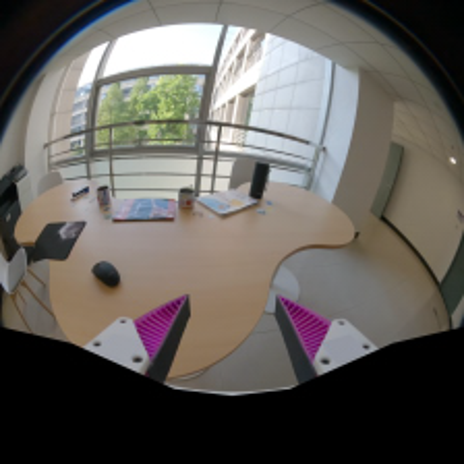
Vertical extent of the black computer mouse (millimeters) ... 36
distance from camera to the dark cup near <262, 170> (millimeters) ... 942
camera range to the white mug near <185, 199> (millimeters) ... 766
